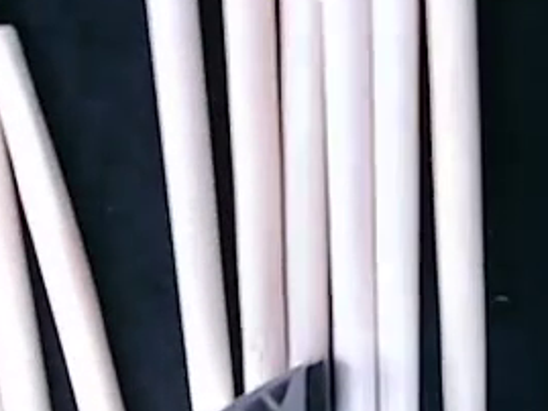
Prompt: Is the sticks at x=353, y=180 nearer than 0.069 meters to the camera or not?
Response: no

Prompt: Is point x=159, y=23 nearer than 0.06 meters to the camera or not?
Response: no

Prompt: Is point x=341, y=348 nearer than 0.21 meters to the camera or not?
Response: yes

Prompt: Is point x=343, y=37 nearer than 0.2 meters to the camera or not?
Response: yes

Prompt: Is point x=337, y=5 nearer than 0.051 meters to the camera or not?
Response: no

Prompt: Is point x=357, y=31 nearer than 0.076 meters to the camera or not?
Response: no

